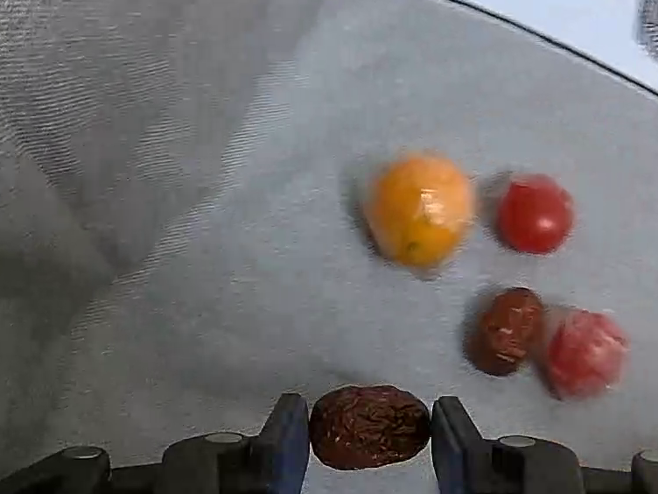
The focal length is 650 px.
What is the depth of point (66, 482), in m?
0.081
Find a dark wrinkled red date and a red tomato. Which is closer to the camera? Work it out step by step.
Dark wrinkled red date: pixel (369, 426), depth ≈ 14.0 cm
Red tomato: pixel (534, 214), depth ≈ 23.9 cm
Comparison: 14.0 < 23.9
Answer: dark wrinkled red date
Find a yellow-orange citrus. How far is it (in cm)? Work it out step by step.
Pixel: (422, 207)
Edges: (396, 263), (441, 156)
Apparent span = √((441 − 396)² + (263 − 156)²) = 116 px
Actual span ≈ 4.1 cm
Distance = focal length × actual span / apparent span = 650 × 4.1 / 116 = 23.0 cm
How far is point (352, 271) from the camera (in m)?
0.237
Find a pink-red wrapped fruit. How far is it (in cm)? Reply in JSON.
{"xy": [586, 351], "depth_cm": 21.4}
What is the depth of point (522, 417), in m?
0.224
